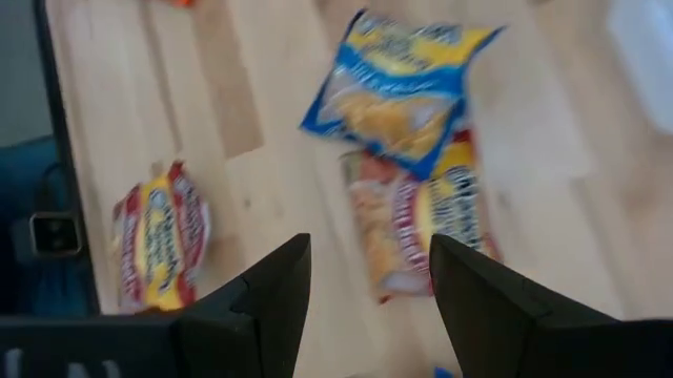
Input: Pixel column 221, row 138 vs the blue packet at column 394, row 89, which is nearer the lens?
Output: the blue packet at column 394, row 89
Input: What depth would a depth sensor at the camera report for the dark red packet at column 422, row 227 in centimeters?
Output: about 25.3 cm
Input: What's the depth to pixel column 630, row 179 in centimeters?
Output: about 25.8 cm
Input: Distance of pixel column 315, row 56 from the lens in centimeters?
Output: about 33.0 cm
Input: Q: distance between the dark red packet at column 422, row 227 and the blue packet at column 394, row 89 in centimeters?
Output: about 10.6 cm
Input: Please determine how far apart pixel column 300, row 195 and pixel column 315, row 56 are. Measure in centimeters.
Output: about 13.7 cm
